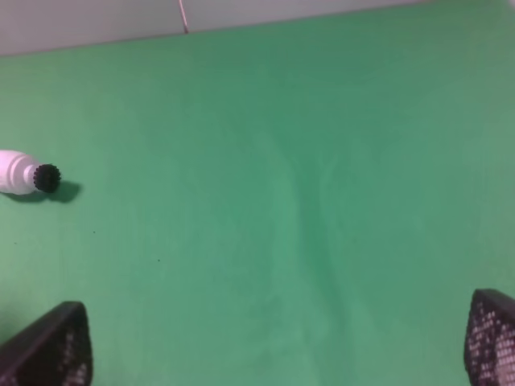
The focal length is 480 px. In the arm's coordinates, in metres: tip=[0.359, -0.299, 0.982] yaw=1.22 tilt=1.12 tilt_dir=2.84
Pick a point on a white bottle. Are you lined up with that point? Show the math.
White bottle: pixel (20, 173)
Going straight down, the gripper lands: below the picture
Error right in the picture ~ -0.242 m
Error up in the picture ~ 0.261 m
Picture right, in the arm's axes = (cos(yaw), sin(yaw)) = (cos(1.22), sin(1.22)) = (0.344, 0.939)
Picture up, in the arm's axes = (-sin(yaw), cos(yaw)) = (-0.939, 0.344)
Move = error right * picture right + error up * picture up = -0.242 * (0.344, 0.939) + 0.261 * (-0.939, 0.344) = (-0.328, -0.137) m
Goal = tip + move = (0.359, -0.299) + (-0.328, -0.137) = (0.031, -0.436) m
Length of the move = sqrt((-0.328)**2 + (-0.137)**2) = 0.355 m
Lined up (within 0.02 m)? 0.355 >= 0.02, so no
